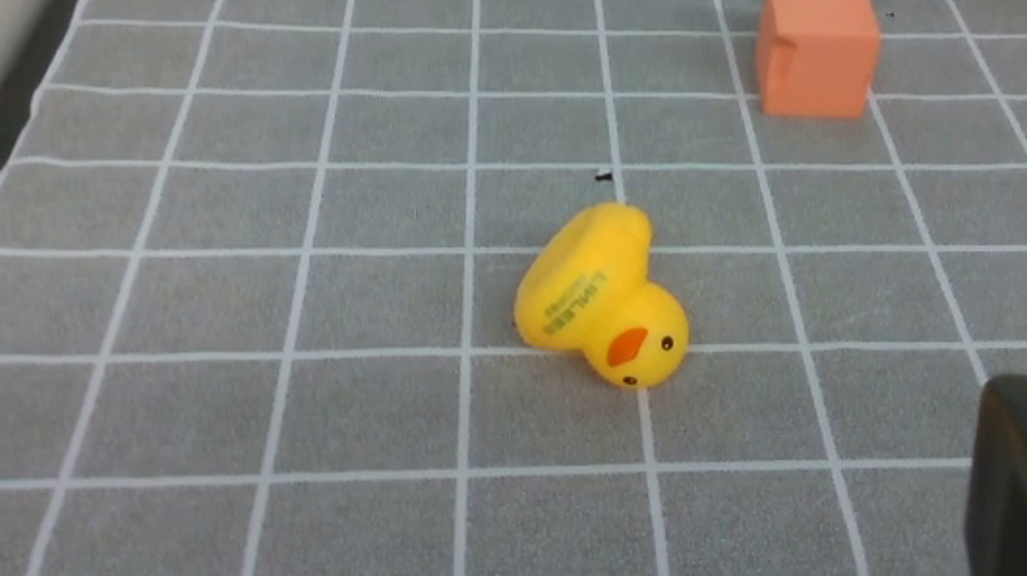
**What width must the gripper clear to close on the rubber duck in cm? Roughly is fine. Number only.**
4

**Where along the depth axis is the rubber duck, counting from the camera in cm? Roughly is fine. Number only.**
30

